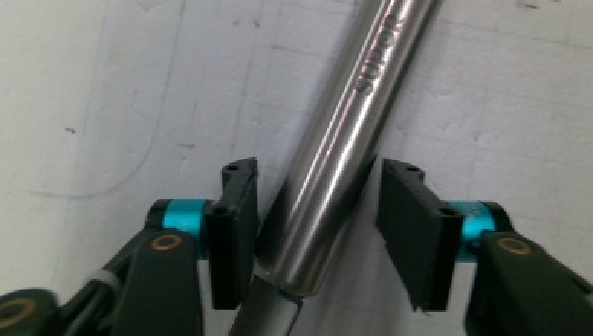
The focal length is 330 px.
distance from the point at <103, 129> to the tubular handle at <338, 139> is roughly 77 mm
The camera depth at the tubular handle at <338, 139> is 94 mm.
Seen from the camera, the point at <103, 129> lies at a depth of 107 mm.
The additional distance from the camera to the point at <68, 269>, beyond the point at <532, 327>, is 58 mm.
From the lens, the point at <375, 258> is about 108 mm away.
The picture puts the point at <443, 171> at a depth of 109 mm.
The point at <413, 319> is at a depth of 108 mm.
